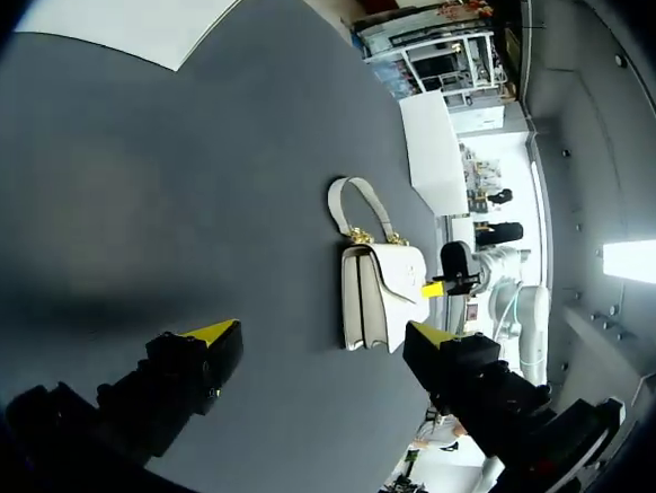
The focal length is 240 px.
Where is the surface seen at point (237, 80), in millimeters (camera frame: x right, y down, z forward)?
(-86, -158, 175)

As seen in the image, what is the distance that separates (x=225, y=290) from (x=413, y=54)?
3.40 meters

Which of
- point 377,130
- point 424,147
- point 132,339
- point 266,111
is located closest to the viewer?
point 132,339

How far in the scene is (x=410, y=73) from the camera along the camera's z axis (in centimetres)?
257.5

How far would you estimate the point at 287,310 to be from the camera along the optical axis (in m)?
0.22

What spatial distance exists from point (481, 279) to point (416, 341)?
1.527ft

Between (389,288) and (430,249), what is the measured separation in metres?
0.56

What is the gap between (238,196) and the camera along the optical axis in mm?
183

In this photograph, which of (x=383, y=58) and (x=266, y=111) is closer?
(x=266, y=111)

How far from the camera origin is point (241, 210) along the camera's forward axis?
0.19m

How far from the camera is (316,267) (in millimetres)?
263

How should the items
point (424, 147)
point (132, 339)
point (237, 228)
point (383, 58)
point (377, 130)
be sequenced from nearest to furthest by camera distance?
point (132, 339) → point (237, 228) → point (377, 130) → point (424, 147) → point (383, 58)

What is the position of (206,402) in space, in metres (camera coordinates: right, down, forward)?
(-0.044, 0.057, 0.066)

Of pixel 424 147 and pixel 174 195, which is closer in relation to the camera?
pixel 174 195

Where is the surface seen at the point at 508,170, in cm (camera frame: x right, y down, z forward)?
(377.9, -154.7, 373.0)

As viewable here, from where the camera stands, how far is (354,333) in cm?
28.4

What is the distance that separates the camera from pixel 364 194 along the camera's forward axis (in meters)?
0.36

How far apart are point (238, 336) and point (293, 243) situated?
0.462 ft

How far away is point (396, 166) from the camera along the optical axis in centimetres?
52.1

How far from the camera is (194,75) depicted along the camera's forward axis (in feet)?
0.45

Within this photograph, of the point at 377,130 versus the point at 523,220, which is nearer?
the point at 377,130

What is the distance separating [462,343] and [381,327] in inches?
8.07

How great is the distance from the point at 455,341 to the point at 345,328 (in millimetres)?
220
